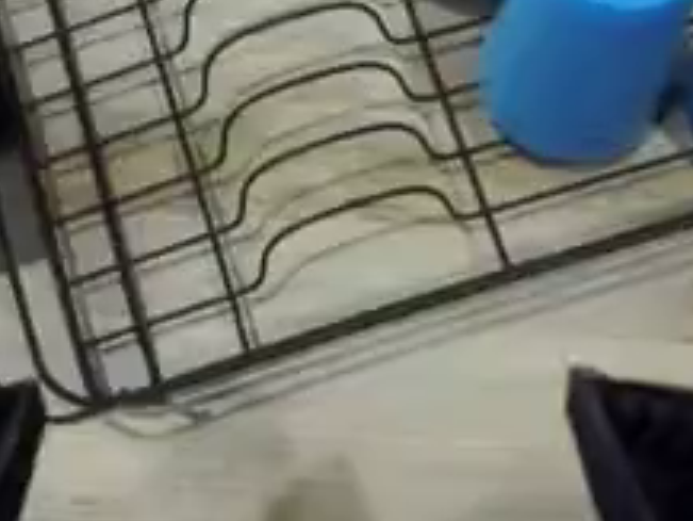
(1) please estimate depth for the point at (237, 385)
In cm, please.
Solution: 47.6 centimeters.
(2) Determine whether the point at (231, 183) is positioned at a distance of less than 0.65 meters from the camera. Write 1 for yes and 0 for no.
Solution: 1
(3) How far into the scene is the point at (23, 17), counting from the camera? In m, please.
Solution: 0.517 meters.
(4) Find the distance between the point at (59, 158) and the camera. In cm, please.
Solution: 49.9 centimeters.
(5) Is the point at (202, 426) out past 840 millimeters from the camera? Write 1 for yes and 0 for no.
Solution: 0
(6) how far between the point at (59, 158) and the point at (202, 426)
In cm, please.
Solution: 13.2 centimeters.
